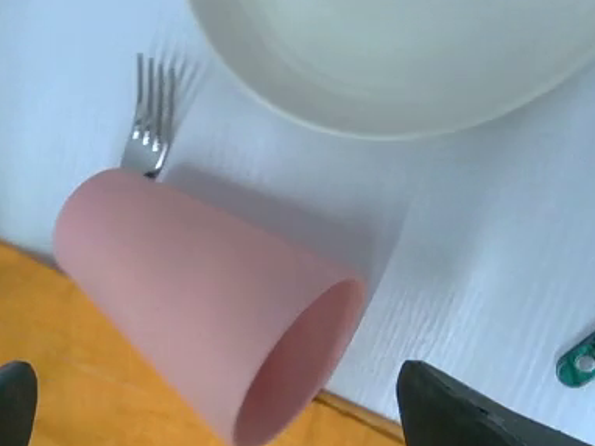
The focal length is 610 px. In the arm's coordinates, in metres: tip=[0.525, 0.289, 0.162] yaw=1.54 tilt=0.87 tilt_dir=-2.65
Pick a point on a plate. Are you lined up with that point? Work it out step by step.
Plate: pixel (377, 24)
Going straight down, the gripper lands at: (363, 301)
Offset right in the image ≈ -0.003 m
Offset up in the image ≈ 0.111 m
Image right, in the arm's axes = (cos(yaw), sin(yaw)) = (cos(1.54), sin(1.54)) = (0.031, 1.000)
Image up, in the arm's axes = (-sin(yaw), cos(yaw)) = (-1.000, 0.031)
Move = offset right × image right + offset up × image up = -0.003 × (0.031, 1.000) + 0.111 × (-1.000, 0.031) = (-0.111, 0.000) m
Goal = tip + move = (0.525, 0.289) + (-0.111, 0.000) = (0.414, 0.289) m
Distance to move = √((-0.111)² + 0.000²) = 0.111 m
Lined up (within 0.02 m)? 0.111 ≥ 0.02, so no
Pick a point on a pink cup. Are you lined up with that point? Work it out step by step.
Pink cup: pixel (246, 320)
Going straight down, the gripper lands at: (363, 301)
Offset right in the image ≈ -0.025 m
Offset up in the image ≈ -0.002 m
Image right, in the arm's axes = (cos(yaw), sin(yaw)) = (cos(1.54), sin(1.54)) = (0.031, 1.000)
Image up, in the arm's axes = (-sin(yaw), cos(yaw)) = (-1.000, 0.031)
Move = offset right × image right + offset up × image up = -0.025 × (0.031, 1.000) + (-0.002) × (-1.000, 0.031) = (0.001, -0.025) m
Goal = tip + move = (0.525, 0.289) + (0.001, -0.025) = (0.526, 0.264) m
Distance to move = √(0.001² + (-0.025)²) = 0.025 m
Lined up (within 0.02 m)? 0.025 ≥ 0.02, so no
